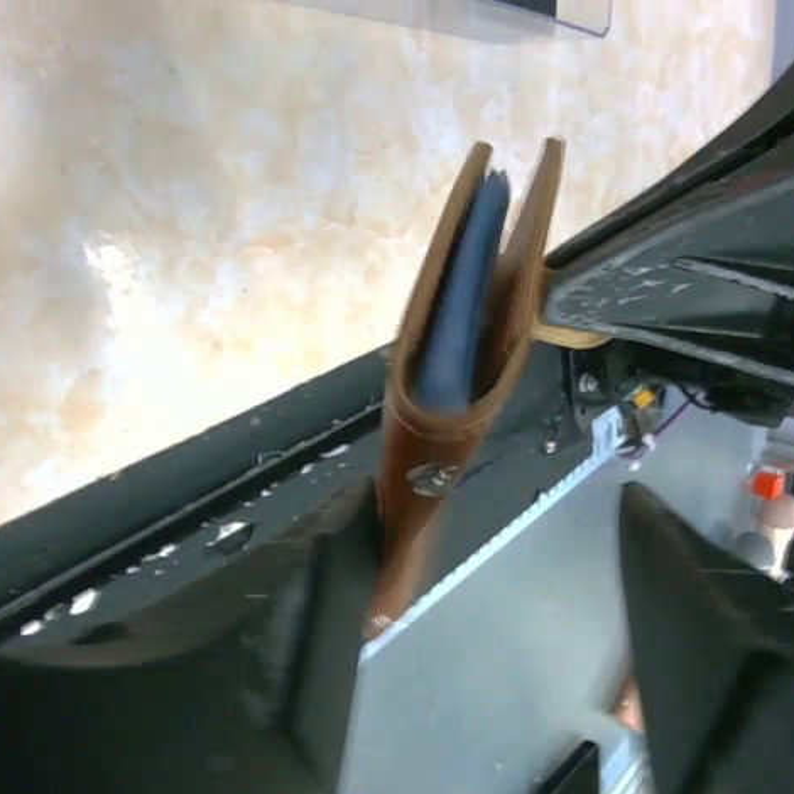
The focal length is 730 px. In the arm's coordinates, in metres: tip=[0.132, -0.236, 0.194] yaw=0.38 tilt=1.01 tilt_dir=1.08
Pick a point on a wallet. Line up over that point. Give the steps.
Wallet: pixel (472, 311)
Going straight down, the gripper lands at: (99, 365)
Error right in the picture ≈ -0.008 m, ignoring height (the point only appears right of the landing spot because of the viewpoint)
Error up in the picture ≈ 0.040 m
Picture right, in the arm's axes = (cos(yaw), sin(yaw)) = (cos(0.38), sin(0.38)) = (0.929, 0.371)
Picture up, in the arm's axes = (-sin(yaw), cos(yaw)) = (-0.371, 0.929)
Move = error right × picture right + error up × picture up = -0.008 × (0.929, 0.371) + 0.040 × (-0.371, 0.929) = (-0.022, 0.034) m
New position = tip + move = (0.132, -0.236) + (-0.022, 0.034) = (0.110, -0.202) m
Distance to move = √((-0.022)² + 0.034²) = 0.040 m
Lined up to begin with (within 0.02 m)? 0.040 ≥ 0.02, so no
